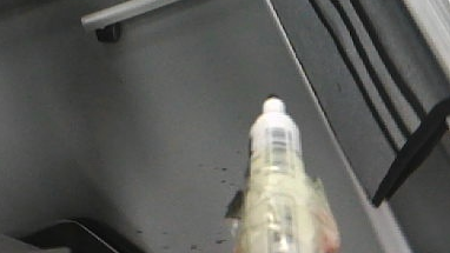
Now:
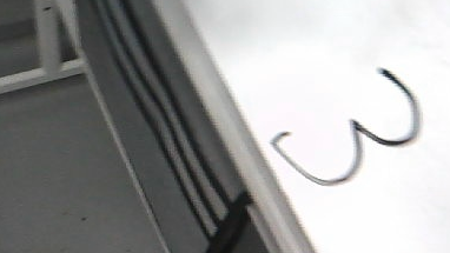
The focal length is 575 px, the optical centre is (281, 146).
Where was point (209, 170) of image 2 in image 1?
[396, 74]
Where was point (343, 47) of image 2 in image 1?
out of view
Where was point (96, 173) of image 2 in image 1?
[263, 78]
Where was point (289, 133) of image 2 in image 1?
out of view
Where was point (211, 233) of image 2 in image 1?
[398, 144]
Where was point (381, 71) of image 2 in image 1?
out of view
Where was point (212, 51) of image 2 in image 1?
out of view
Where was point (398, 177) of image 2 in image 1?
out of view
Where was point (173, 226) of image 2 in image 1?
[351, 134]
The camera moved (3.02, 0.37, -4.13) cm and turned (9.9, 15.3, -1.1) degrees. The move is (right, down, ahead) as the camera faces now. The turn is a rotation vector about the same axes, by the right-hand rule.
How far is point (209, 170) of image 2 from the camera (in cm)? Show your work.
Match in image 1: (396, 74)
Lens distortion: small
With the camera's turn undone = (396, 74) rotated by (-9.9, -15.3, 1.1) degrees = (241, 175)
Shift in x = 241 - 209 = 32 px
Pixels from centre = 241 - 281 = -40 px
Depth = (focal length · move right - pixels from centre · move ahead) / shift = (575 · 3.02 - (-40) · (-4.13)) / 32 = (1736.5 - 165.2) / 32 = 1571.3 / 32 = 49.1 cm
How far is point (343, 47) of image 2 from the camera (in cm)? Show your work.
Match in image 1: out of view, so can't triangulate
Depth by eye ≈ 30.9 cm
